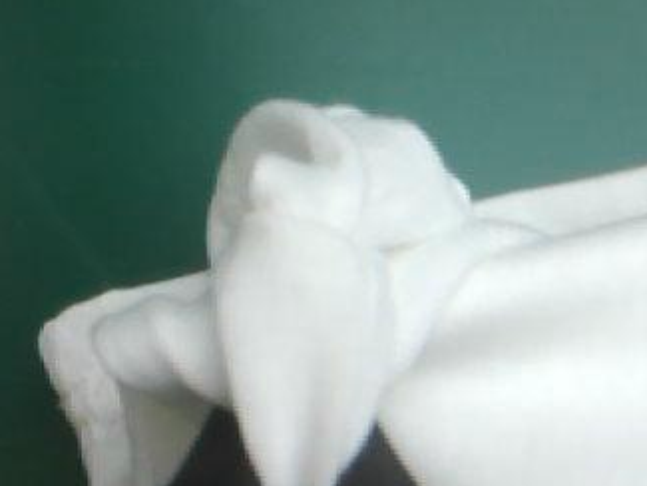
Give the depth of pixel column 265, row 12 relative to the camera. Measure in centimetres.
approximately 19.2 cm
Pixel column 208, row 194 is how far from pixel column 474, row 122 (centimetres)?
approximately 5.2 cm
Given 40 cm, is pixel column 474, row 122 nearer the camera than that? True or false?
true
